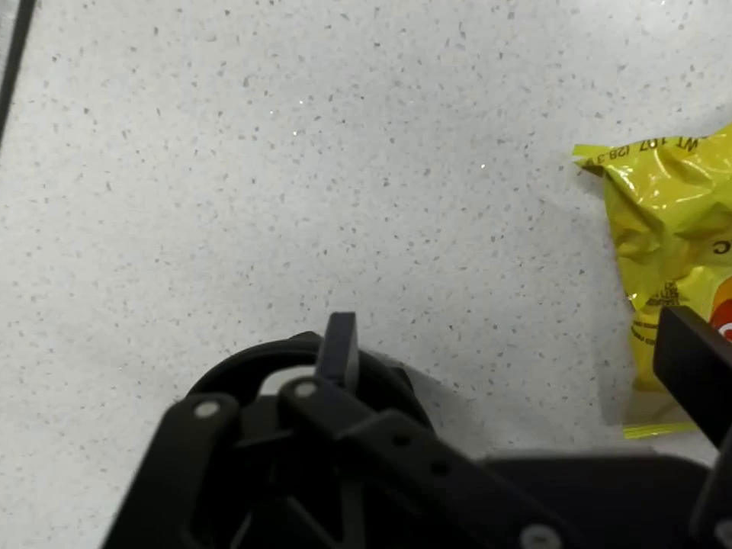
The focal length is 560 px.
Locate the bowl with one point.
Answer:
(244, 370)

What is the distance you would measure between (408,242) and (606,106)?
113mm

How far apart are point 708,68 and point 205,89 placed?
0.774ft

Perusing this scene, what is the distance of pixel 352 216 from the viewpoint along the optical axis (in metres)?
0.287

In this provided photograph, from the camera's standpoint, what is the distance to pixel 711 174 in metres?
0.220

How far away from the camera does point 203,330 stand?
31.7cm

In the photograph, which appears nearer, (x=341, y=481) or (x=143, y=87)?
(x=341, y=481)

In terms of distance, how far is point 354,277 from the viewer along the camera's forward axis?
295 mm

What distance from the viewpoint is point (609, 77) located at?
0.249m

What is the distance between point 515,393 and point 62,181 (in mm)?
267

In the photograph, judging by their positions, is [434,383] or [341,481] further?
[434,383]

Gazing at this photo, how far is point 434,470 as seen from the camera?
8.5 cm

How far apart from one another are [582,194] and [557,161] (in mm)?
20

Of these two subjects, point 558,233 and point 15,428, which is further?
point 15,428

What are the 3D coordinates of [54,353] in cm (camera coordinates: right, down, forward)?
(-18.0, 4.6, 33.8)

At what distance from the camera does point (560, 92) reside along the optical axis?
254 mm

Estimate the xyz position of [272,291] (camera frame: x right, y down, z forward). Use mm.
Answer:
(-50, 9, 305)

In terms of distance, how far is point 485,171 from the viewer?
27.0 cm
